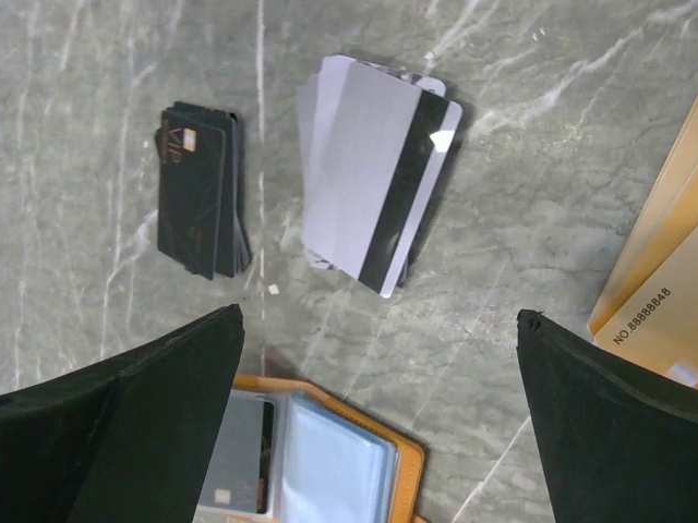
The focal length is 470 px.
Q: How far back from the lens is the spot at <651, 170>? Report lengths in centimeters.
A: Approximately 14.0 cm.
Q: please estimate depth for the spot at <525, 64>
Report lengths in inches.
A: Approximately 6.2 in.
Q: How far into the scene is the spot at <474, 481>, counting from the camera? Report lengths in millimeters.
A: Approximately 206 mm.
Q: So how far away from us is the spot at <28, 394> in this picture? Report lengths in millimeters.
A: Approximately 85 mm.
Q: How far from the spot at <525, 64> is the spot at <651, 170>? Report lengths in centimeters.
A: Approximately 5.5 cm.
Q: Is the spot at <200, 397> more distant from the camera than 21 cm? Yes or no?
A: No.
